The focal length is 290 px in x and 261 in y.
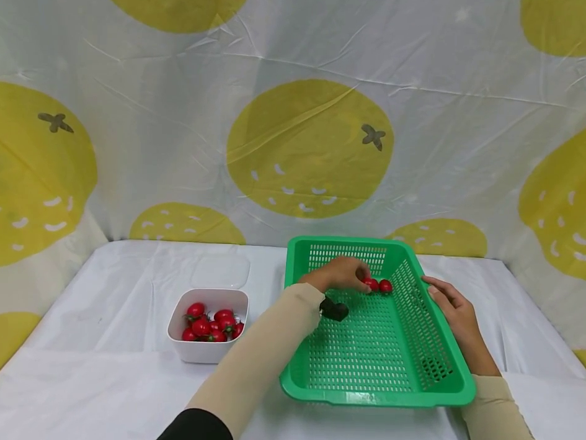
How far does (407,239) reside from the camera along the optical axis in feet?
2.34

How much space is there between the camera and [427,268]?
2.320 feet

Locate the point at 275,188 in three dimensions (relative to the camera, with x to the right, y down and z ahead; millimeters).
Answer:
(-38, -77, 634)

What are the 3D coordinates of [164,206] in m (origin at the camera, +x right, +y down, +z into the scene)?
(-0.296, -0.033, 0.672)

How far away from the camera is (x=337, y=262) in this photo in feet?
1.70

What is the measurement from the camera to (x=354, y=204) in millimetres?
651

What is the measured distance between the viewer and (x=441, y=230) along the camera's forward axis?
68.9cm

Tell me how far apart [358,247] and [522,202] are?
0.37 metres

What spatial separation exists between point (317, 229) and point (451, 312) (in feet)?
1.11

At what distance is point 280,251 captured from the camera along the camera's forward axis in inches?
29.03

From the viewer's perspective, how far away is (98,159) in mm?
597

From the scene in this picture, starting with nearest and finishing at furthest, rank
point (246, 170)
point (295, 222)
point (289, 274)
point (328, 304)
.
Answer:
point (328, 304) → point (289, 274) → point (246, 170) → point (295, 222)

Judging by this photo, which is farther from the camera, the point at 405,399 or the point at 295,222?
the point at 295,222

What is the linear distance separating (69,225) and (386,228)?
2.272 ft

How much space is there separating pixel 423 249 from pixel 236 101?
0.58 m

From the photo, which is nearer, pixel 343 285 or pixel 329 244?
pixel 343 285

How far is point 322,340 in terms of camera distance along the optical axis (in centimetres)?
54.1

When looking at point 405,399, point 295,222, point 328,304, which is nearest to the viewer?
point 405,399

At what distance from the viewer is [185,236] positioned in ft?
2.42

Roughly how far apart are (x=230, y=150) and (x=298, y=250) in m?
0.26

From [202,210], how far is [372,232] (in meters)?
0.41

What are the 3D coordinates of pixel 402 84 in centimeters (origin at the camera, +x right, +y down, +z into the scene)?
(18.4, -25.3, 48.5)

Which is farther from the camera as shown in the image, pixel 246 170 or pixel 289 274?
pixel 246 170
